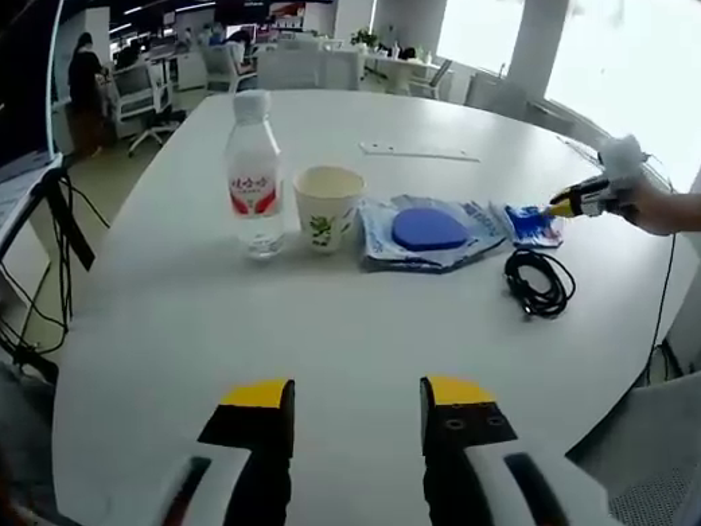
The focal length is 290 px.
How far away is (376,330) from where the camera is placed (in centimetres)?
26.1

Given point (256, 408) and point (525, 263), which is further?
point (525, 263)

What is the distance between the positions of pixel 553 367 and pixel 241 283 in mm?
352

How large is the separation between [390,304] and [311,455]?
6.49 inches

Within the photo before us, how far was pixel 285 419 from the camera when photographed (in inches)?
3.39

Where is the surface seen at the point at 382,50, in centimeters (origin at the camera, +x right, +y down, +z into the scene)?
(38.4, -265.0, 279.6)

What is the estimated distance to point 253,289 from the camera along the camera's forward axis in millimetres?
278

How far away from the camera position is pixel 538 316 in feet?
0.940

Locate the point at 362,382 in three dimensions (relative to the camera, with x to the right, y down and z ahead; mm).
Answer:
(10, 100, 223)

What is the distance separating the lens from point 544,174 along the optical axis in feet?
2.108

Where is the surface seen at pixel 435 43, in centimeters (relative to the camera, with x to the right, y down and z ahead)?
(140.9, -370.7, 357.6)

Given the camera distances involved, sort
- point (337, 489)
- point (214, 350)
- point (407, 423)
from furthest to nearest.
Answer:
point (214, 350), point (407, 423), point (337, 489)

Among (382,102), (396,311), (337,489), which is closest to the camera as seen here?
(337,489)

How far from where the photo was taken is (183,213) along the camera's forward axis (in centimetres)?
35.2

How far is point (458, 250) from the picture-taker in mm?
348

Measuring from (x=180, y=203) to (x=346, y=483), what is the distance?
411 mm

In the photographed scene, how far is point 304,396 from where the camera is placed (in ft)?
0.686

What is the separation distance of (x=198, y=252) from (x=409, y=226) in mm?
265

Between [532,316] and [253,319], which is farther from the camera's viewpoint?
[532,316]

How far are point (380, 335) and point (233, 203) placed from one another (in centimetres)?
18.9

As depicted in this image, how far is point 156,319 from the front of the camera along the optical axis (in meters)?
0.234

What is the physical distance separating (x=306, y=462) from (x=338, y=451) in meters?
0.026

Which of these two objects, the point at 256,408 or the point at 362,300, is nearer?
the point at 256,408
